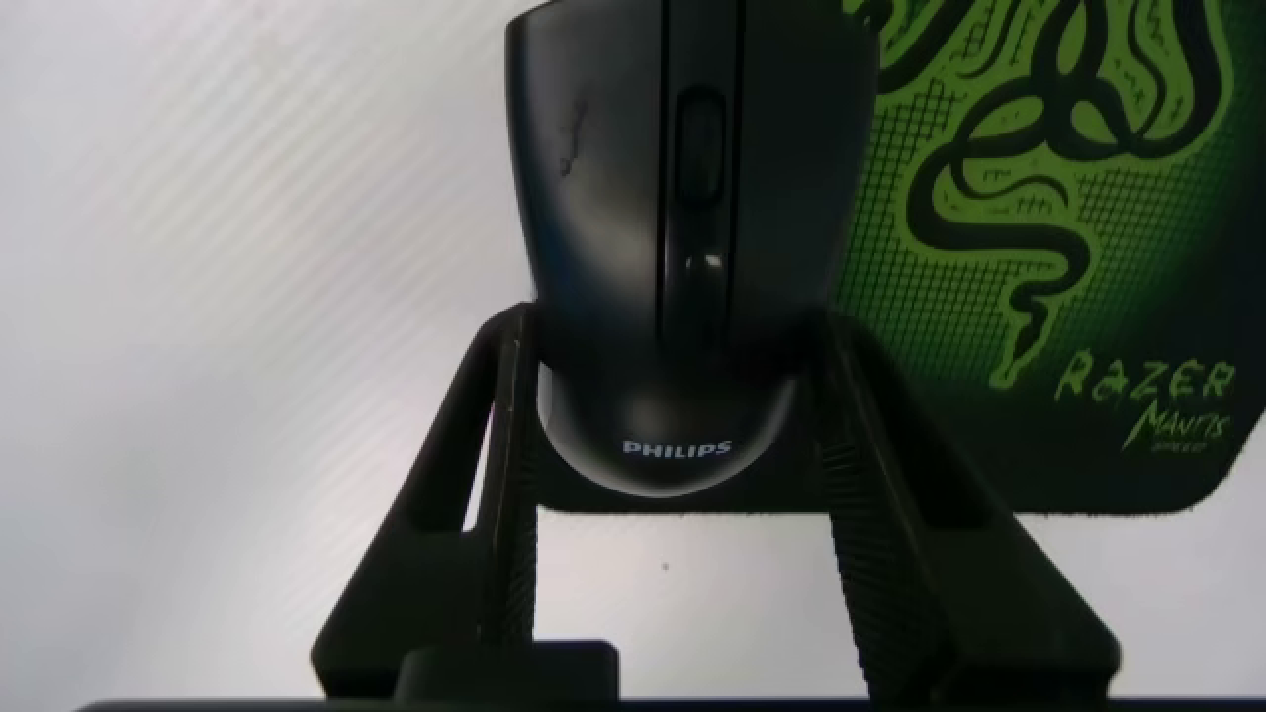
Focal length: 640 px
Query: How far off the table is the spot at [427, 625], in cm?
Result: around 12.2 cm
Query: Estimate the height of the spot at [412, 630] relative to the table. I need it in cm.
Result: around 12.2 cm
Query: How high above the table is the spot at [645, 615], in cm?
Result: around 0.0 cm
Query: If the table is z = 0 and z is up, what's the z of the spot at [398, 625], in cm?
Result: around 12.2 cm
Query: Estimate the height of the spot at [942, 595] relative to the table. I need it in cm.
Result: around 12.8 cm
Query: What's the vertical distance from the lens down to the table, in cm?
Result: around 17.5 cm
